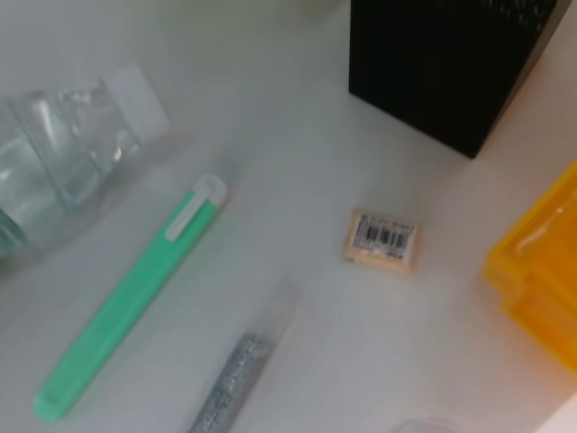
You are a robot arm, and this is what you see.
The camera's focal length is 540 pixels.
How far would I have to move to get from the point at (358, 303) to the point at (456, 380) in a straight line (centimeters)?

5.0 centimeters

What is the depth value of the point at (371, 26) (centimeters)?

21.8 centimeters

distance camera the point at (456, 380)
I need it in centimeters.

22.7 centimeters

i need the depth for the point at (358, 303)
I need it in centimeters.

24.0 centimeters

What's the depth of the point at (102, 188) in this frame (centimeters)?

26.6 centimeters

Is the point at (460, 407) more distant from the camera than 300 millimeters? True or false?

false

